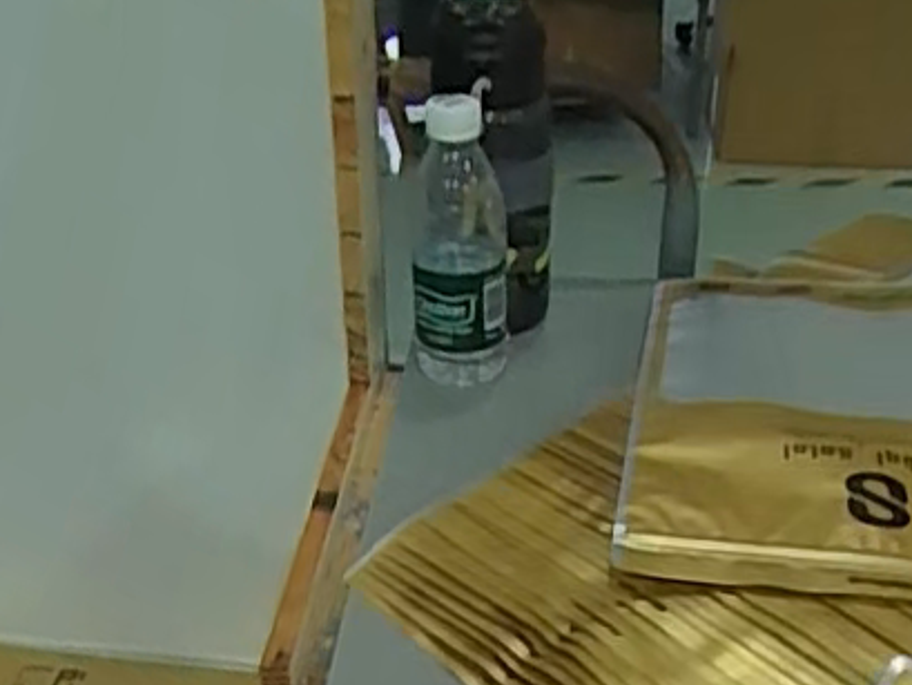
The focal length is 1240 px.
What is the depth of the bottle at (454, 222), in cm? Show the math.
Edge pixels: (459, 92), (459, 387)
True span ≈ 17.8 cm
Apparent span = 387 − 92 = 295 px
Depth = focal length × true span ÷ apparent span = 1240 × 17.8 ÷ 295 = 74.8 cm
